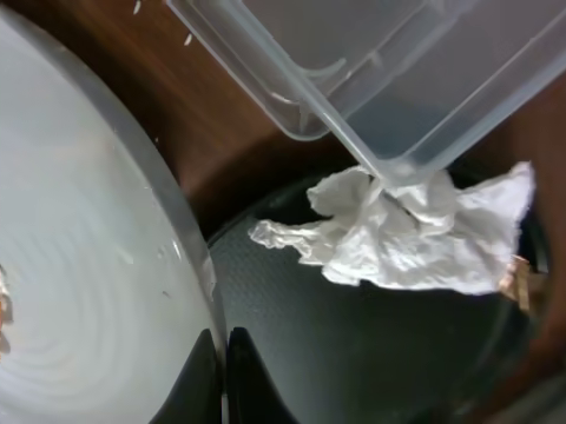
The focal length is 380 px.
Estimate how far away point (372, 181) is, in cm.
23.7
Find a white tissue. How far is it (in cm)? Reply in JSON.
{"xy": [422, 236], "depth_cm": 25.5}
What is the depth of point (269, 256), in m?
0.28
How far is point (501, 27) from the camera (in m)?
0.17
